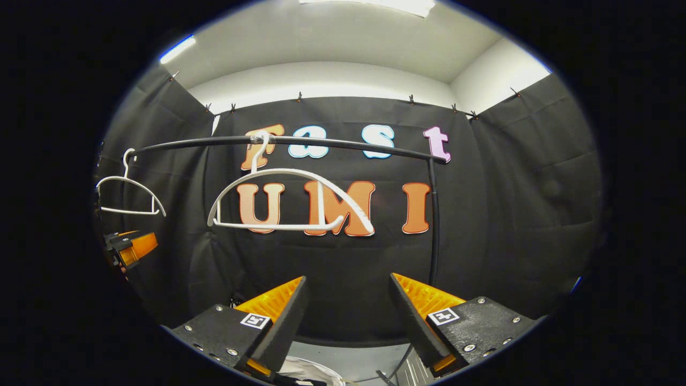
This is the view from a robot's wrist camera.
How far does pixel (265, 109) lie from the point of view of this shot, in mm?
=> ~1033 mm
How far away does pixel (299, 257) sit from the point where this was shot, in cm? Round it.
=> ~84 cm
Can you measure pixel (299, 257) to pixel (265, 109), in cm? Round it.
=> ~117 cm
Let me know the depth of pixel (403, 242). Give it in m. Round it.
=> ~0.85 m
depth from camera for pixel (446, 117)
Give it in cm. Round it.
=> ~102 cm
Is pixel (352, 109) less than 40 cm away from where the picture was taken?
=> no
